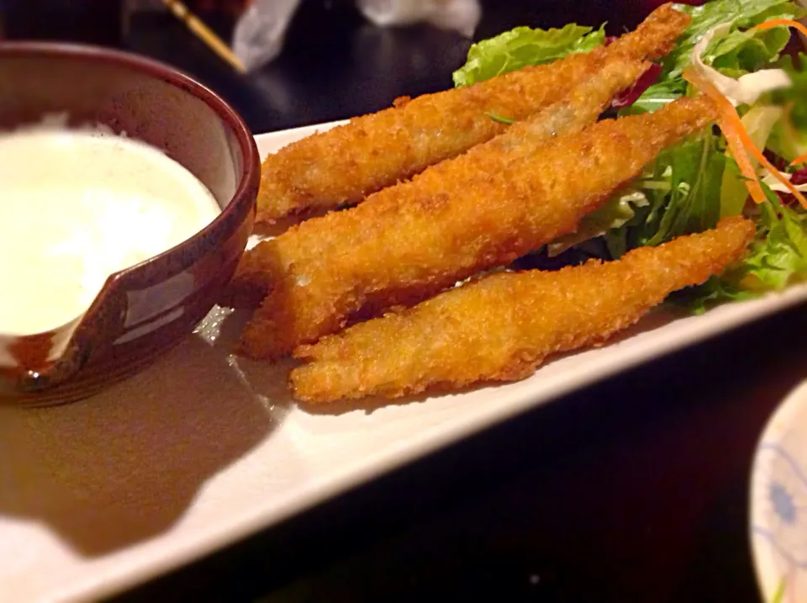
How far should the jaws open to grab the breaded fish fillet at (x=448, y=224)? -> To fit around the breaded fish fillet at (x=448, y=224), the fingers should spread 26mm.
Please report the distance between the lens and the breaded fish fillet at (x=448, y=224). -> From the lens, the breaded fish fillet at (x=448, y=224) is about 273mm away.
